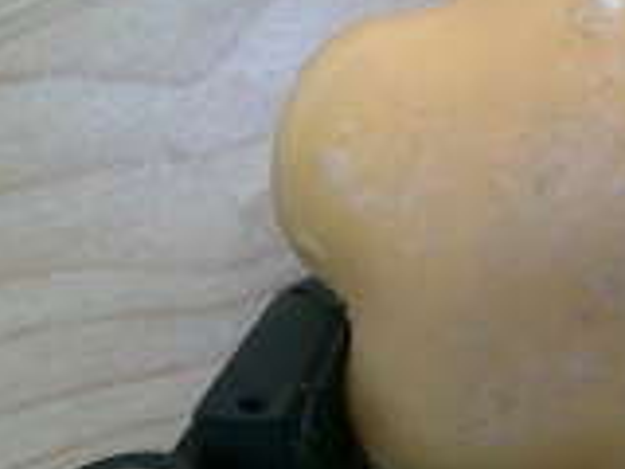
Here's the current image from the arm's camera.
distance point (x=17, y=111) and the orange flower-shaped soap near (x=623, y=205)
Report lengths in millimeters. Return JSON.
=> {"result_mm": 89}
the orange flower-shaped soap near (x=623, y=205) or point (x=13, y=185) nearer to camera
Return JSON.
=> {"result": "orange flower-shaped soap near (x=623, y=205)"}
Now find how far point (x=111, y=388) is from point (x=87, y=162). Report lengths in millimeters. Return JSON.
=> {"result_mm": 32}
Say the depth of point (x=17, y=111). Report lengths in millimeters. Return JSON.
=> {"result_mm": 129}
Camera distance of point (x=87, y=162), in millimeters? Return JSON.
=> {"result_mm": 127}
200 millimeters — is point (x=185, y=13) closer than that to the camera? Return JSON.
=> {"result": true}
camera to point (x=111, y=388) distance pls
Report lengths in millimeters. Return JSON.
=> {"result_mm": 128}
